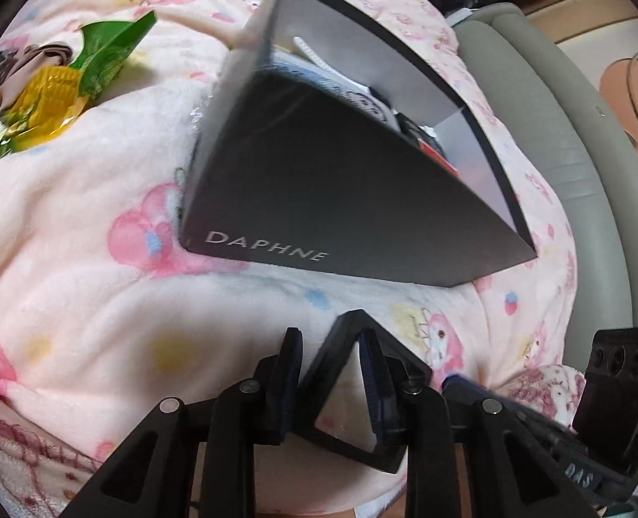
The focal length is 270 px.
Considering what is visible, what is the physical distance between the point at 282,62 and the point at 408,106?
0.205m

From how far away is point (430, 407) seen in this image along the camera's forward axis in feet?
0.204

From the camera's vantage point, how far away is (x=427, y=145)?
10.55 inches

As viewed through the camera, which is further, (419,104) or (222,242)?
(419,104)

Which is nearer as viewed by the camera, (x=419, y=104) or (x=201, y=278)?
(x=201, y=278)

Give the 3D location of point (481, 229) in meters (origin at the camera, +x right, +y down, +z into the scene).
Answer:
(0.095, -0.018, 0.136)

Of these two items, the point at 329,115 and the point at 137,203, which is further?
the point at 137,203

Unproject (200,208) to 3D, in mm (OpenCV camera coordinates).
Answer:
(-48, -21, 101)

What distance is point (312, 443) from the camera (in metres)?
0.104

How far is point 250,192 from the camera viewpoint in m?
0.096

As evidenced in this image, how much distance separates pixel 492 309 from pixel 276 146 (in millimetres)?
316

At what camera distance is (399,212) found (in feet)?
0.382

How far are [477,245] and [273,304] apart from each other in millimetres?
137

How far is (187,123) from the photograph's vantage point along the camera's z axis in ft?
0.474

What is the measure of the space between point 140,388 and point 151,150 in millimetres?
126

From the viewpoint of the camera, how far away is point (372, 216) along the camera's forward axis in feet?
0.391

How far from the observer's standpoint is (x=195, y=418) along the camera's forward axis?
64 millimetres

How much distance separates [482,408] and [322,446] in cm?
8.1

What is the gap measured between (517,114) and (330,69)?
76.6 centimetres

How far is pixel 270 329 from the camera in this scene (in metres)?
0.127

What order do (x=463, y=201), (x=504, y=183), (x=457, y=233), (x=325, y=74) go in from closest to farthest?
(x=463, y=201)
(x=457, y=233)
(x=325, y=74)
(x=504, y=183)

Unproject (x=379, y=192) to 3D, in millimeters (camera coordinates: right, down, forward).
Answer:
(24, -27, 102)

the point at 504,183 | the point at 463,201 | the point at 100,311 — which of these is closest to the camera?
the point at 100,311
